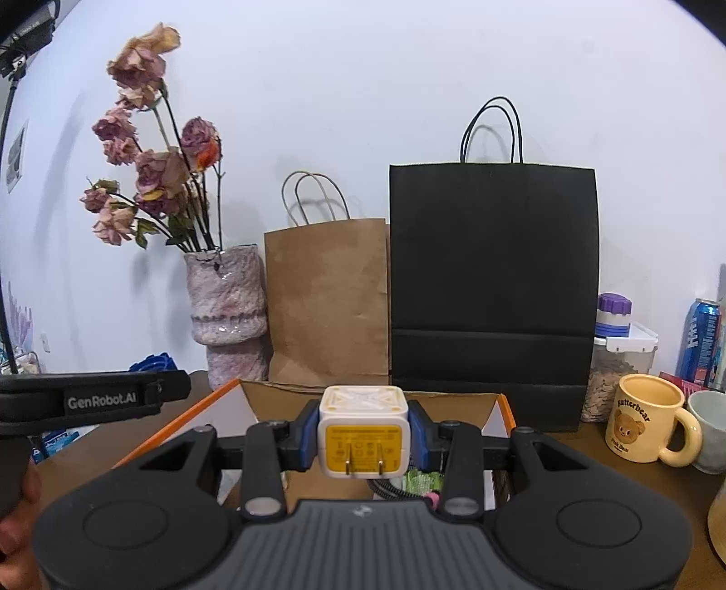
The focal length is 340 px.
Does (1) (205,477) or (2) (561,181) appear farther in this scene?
(2) (561,181)

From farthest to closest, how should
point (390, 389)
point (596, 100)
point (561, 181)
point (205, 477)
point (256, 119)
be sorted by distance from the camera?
point (256, 119), point (596, 100), point (561, 181), point (390, 389), point (205, 477)

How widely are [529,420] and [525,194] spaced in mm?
276

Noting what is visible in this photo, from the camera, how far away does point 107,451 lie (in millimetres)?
343

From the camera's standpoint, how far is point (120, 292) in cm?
72.7

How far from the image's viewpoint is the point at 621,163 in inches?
14.11

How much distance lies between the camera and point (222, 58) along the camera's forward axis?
484mm

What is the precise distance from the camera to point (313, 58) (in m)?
0.445

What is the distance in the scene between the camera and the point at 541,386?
0.371 meters

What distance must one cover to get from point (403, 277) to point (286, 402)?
0.214m

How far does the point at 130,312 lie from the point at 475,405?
0.834 meters

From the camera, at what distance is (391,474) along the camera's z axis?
118 mm

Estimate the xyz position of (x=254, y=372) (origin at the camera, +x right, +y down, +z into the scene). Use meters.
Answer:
(-0.184, 0.076, 0.540)

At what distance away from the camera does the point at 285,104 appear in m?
0.483

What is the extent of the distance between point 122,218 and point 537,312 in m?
0.592

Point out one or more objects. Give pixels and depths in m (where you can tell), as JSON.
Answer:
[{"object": "whole bear mug", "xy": [649, 416]}, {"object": "white plug block", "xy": [363, 428], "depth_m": 0.115}, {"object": "open cardboard box", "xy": [267, 400], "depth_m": 0.420}]

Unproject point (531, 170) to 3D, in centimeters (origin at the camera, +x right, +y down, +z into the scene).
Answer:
(18.9, -17.9, 32.0)

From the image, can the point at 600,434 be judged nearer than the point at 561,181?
No
